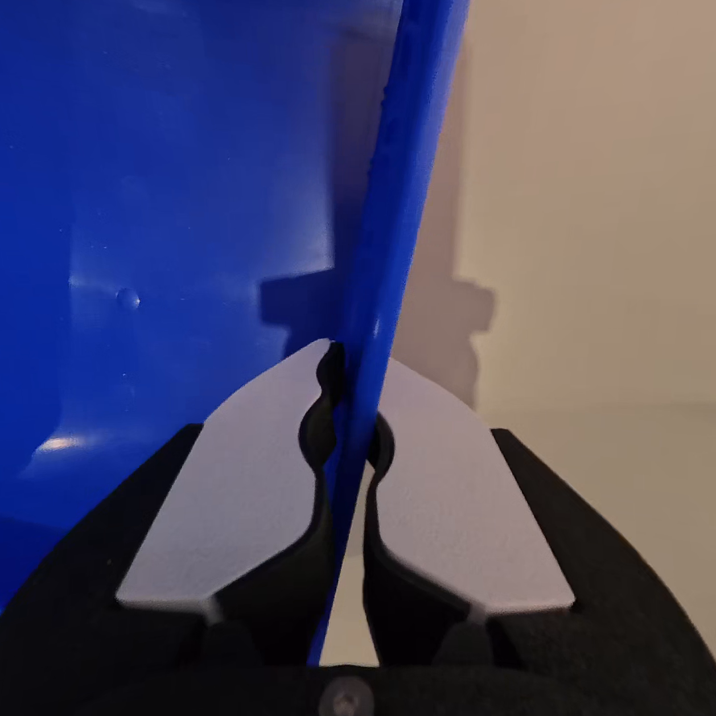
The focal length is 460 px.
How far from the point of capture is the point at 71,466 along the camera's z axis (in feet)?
0.718

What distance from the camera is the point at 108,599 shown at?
2.34 inches

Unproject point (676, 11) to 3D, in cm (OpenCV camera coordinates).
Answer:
(10.6, -11.3, 16.3)

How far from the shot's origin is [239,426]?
0.304ft

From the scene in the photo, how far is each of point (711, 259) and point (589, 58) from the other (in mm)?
88

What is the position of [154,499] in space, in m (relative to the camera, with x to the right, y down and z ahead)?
(-0.034, 0.024, 0.075)

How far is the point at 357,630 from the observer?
242mm

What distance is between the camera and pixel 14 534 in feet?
0.724

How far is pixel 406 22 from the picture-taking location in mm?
132

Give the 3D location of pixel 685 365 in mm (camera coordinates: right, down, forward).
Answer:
(136, 5, 193)

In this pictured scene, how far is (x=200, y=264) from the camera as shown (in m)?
0.190

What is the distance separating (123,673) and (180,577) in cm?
1.3

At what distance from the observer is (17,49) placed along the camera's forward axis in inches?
6.76

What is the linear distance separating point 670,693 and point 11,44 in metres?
0.251

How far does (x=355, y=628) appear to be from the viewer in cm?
24.2
